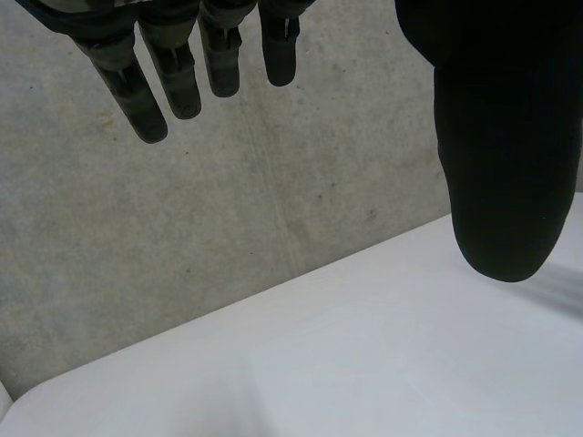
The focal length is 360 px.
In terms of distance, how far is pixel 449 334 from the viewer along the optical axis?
18.72 inches

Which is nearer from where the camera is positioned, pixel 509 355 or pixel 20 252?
pixel 509 355

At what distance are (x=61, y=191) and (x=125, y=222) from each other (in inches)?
4.47

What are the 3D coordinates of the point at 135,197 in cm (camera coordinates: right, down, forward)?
(-28.7, -4.5, 65.0)

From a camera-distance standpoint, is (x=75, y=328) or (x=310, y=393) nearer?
(x=310, y=393)

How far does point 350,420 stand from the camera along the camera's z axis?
39.8 cm

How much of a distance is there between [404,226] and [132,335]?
0.64 metres

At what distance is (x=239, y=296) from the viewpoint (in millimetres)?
750

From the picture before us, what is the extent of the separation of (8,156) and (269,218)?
45.7 centimetres

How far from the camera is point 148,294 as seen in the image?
688 millimetres

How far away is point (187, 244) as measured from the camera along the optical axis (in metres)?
0.70

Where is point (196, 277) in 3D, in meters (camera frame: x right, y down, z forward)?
(-0.192, 0.111, 0.714)

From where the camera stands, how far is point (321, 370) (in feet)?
1.60

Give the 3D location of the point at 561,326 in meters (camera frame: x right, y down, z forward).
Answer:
(0.328, 0.128, 0.432)

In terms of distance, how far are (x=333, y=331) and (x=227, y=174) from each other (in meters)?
0.36

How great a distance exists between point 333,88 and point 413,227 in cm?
37.9

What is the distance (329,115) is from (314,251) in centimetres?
29.5

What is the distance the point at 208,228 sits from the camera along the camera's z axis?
2.314ft

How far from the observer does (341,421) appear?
0.40 m

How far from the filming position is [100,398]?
0.56 meters
